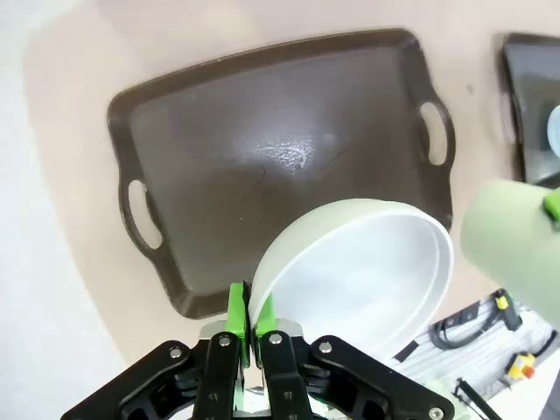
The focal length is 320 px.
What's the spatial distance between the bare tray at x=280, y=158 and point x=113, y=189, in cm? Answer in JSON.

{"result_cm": 21.0}

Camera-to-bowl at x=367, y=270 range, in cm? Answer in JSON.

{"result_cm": 17.1}

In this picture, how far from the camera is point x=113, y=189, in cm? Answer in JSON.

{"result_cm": 35.9}

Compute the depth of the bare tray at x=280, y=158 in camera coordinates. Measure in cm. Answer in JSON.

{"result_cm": 37.2}

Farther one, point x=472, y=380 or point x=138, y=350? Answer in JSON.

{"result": "point x=472, y=380"}

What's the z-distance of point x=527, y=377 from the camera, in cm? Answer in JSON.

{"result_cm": 67.3}

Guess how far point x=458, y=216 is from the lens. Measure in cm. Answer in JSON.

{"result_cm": 42.8}

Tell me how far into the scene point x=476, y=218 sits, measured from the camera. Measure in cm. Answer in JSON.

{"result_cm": 15.0}

